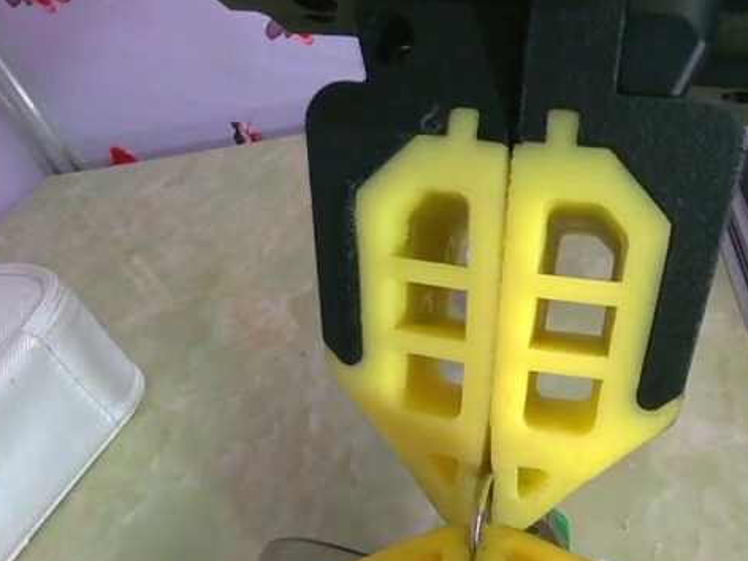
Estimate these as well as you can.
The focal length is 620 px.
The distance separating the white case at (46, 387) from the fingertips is 33 centimetres.
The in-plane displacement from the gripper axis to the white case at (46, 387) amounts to 23 centimetres to the left and 12 centimetres down.
